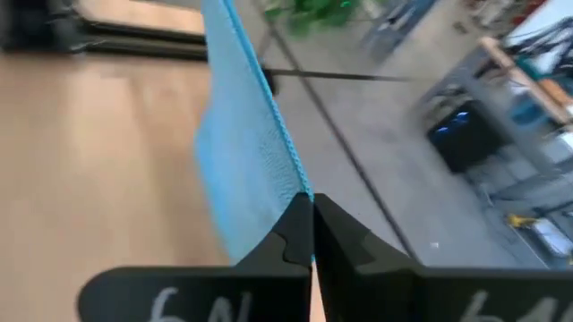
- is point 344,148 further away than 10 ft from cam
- nope
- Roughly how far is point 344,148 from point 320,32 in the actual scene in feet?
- 5.0 ft
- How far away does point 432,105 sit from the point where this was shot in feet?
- 11.2 ft
